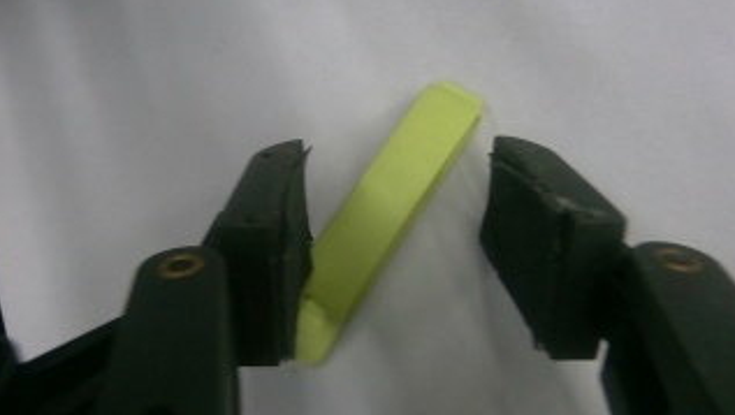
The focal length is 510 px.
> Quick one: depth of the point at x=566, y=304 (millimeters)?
75
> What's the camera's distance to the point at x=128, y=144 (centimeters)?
12.3
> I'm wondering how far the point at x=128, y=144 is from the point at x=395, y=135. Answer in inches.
2.7
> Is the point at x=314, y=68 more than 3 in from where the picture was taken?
yes
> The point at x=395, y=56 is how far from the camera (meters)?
0.121
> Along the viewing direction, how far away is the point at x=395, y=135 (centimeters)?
10.4
